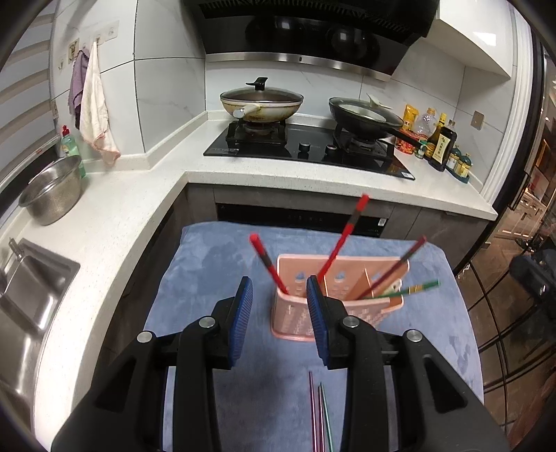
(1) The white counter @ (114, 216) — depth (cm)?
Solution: 40.5 centimeters.
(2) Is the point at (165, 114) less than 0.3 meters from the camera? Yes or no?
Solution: No.
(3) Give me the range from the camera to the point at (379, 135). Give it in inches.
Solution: Depth: 27.0 inches.
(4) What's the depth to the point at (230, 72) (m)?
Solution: It's 0.837 meters away.
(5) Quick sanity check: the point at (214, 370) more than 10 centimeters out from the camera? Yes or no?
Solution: Yes.
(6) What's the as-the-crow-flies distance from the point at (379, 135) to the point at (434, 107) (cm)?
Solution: About 63.9 centimeters, straight-line.
